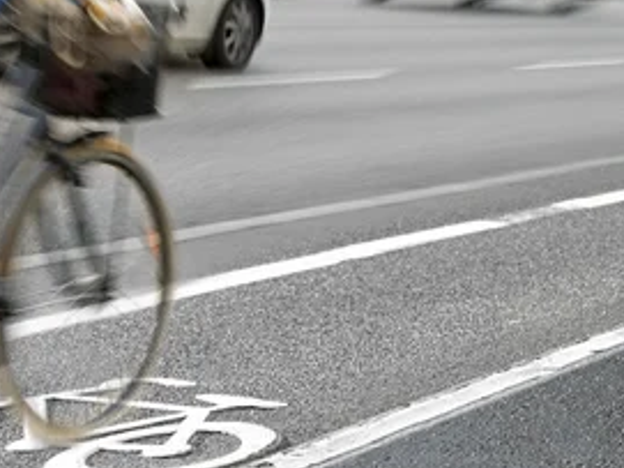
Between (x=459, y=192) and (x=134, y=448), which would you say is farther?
(x=459, y=192)

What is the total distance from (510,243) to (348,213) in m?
0.90

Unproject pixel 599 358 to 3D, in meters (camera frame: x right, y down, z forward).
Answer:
(0.99, 0.43, 6.63)

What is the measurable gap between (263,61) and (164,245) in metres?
11.3

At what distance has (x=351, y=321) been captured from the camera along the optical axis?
701cm

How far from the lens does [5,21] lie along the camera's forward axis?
474cm

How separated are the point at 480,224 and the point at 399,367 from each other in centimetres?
309

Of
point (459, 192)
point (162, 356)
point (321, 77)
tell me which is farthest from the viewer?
point (321, 77)

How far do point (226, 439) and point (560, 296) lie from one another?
265cm

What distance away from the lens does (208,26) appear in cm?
1566

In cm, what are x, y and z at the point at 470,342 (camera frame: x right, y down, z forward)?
(56, 38, 676)

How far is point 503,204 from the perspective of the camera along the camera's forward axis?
10056mm

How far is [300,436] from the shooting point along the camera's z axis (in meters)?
5.45

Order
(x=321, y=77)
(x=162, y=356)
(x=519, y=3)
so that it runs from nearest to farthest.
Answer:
(x=162, y=356) < (x=321, y=77) < (x=519, y=3)

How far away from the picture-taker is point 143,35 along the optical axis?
190 inches

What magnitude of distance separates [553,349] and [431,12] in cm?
1941

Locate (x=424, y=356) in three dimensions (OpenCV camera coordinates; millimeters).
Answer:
(382, 414, 6507)

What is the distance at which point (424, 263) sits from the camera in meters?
8.26

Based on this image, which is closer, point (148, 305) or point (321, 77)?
point (148, 305)

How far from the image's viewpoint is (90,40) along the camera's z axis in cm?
476

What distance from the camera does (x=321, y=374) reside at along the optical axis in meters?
6.19

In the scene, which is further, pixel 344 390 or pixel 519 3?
pixel 519 3

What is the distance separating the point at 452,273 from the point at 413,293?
53 cm
